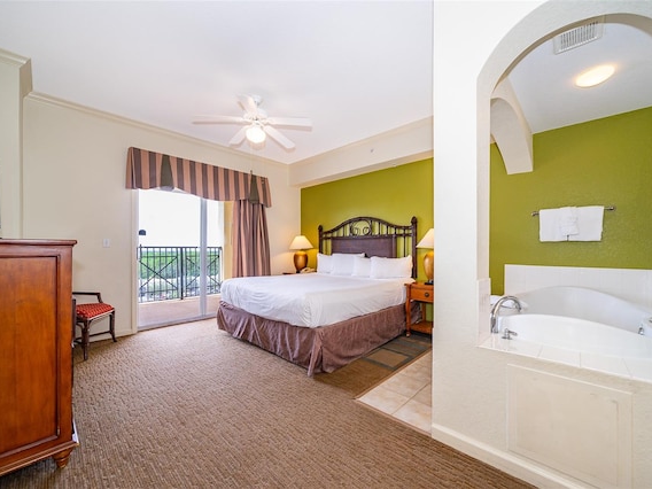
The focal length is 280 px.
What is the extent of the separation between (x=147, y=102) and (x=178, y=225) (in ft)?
6.19

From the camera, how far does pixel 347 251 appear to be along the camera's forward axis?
4825mm

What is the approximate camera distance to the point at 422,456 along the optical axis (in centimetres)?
145

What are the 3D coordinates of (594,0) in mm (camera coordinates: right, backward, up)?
(1177, -1138, 1069)

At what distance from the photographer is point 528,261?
296 centimetres

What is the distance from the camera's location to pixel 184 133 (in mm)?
4092

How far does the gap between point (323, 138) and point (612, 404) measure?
4.00 metres

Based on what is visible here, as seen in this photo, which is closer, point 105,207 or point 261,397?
point 261,397

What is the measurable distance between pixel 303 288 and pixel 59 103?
11.1 ft

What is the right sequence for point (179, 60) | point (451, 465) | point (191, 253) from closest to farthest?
point (451, 465)
point (179, 60)
point (191, 253)

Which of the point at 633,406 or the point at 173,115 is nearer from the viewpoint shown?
the point at 633,406

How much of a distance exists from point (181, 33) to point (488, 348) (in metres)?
3.00

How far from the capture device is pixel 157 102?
3.24 meters

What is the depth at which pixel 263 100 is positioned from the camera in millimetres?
3085

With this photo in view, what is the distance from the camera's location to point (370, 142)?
417cm

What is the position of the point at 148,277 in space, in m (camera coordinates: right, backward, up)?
(-3.32, -5.43, -0.62)

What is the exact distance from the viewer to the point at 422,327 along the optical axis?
346 centimetres

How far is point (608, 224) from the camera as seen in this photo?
2.47m

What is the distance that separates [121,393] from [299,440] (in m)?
1.53

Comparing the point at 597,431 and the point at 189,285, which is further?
the point at 189,285

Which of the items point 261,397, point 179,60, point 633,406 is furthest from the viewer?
point 179,60

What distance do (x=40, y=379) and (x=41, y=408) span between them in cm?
14

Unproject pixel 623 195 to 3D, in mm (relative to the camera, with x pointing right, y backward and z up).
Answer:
(2767, -2391, 453)
